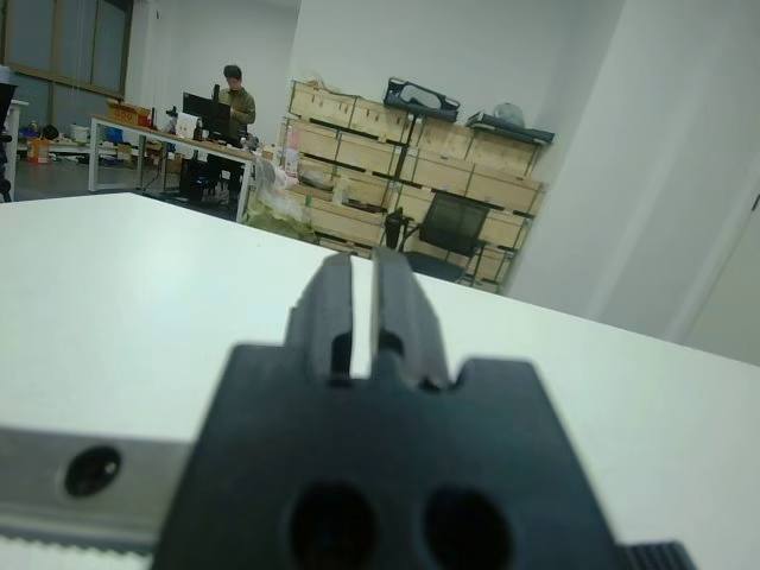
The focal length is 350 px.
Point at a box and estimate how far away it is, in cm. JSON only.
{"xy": [135, 115], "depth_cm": 301.6}
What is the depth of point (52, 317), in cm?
26.6
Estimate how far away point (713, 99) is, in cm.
220.4
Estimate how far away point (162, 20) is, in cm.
369.2
